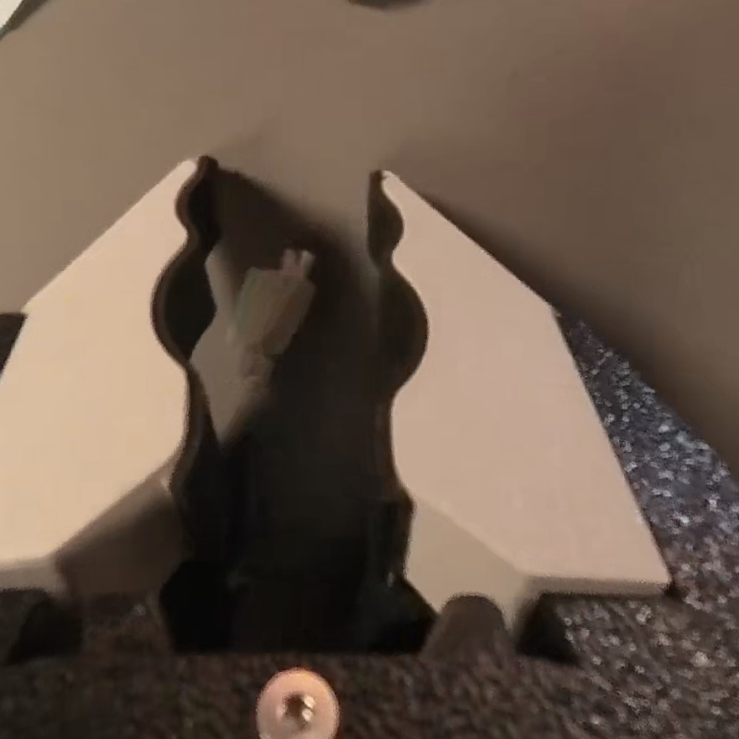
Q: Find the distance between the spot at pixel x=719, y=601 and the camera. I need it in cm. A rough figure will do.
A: 7 centimetres
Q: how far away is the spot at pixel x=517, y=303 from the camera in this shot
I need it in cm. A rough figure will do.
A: 10 centimetres
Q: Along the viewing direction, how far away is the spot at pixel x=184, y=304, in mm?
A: 99 millimetres
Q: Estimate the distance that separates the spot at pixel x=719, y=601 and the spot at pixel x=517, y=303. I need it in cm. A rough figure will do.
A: 4 centimetres
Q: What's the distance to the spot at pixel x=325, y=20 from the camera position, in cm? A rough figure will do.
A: 16 centimetres
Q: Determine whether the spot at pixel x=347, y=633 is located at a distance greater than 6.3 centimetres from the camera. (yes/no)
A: yes
